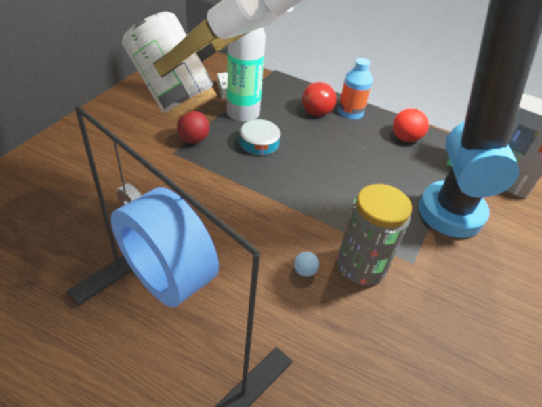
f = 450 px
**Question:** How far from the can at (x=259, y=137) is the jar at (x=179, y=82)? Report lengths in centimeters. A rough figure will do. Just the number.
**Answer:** 30

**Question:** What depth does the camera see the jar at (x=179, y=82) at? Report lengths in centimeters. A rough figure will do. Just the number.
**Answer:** 65

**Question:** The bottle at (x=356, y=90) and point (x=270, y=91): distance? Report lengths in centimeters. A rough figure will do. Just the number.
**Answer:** 22

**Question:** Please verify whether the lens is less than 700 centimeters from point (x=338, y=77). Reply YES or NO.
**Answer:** YES

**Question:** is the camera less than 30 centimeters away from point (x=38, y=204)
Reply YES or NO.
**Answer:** NO

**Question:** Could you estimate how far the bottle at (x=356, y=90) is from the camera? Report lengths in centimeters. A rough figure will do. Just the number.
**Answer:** 101

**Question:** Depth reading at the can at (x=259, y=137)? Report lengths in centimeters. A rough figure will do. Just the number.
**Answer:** 93

